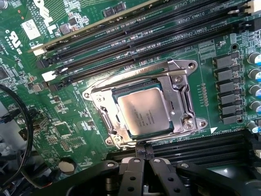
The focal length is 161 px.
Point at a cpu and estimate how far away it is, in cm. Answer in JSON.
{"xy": [144, 115], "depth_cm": 14.3}
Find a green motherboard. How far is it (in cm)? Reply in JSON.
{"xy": [61, 106], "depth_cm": 16.0}
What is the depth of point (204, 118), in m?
0.146
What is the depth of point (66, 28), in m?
0.125
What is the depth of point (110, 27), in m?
0.120
